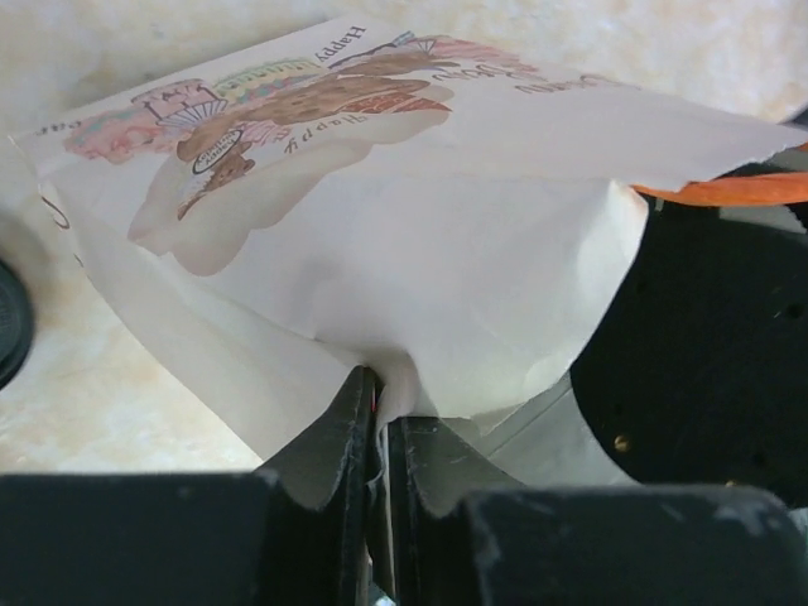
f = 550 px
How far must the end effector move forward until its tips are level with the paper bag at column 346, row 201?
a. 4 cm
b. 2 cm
b
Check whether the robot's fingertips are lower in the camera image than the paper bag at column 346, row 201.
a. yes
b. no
a
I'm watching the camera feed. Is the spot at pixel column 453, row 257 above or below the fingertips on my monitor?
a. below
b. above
b
